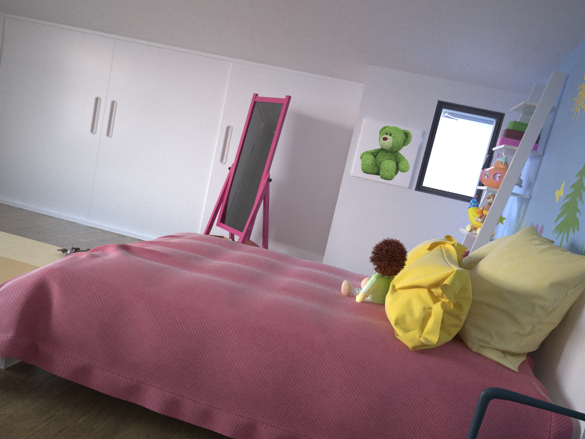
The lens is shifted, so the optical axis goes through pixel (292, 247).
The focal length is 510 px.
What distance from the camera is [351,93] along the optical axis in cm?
423

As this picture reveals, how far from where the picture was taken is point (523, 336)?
188 cm

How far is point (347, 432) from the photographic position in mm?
1653

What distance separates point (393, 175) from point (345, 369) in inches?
96.4

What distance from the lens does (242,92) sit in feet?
14.4

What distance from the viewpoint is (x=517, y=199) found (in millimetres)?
3381

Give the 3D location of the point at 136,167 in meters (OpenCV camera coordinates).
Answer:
(-1.45, -0.74, 4.69)

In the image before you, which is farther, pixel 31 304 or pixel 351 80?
pixel 351 80

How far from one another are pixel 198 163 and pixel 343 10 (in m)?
1.97

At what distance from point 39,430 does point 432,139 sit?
3233mm

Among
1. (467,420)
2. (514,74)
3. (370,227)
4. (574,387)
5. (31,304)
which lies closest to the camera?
(467,420)

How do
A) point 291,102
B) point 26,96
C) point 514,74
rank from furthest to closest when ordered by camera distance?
point 26,96
point 291,102
point 514,74

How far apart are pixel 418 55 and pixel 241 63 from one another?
158 cm

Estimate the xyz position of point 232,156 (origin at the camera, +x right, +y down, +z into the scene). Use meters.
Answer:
(-0.53, -0.81, 4.49)

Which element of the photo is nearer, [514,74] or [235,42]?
[514,74]

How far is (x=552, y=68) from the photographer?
3226 millimetres

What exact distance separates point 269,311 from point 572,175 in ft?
5.52

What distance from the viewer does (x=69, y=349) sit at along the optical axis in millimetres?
1803

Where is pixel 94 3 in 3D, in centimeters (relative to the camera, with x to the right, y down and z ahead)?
(-157, -193, 401)

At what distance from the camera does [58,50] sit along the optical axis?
4683 millimetres

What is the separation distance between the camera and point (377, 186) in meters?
3.93

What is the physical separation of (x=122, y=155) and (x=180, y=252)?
265cm

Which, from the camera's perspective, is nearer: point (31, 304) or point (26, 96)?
point (31, 304)
